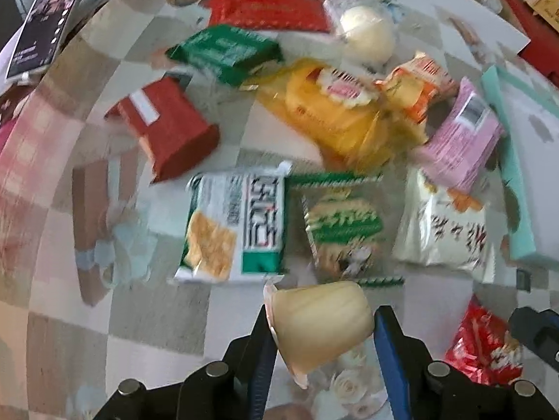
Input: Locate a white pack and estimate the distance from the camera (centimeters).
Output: x=443, y=227, 19.3 cm
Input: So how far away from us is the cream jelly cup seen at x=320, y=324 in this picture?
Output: 9.4 cm or so.
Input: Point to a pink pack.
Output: x=460, y=135
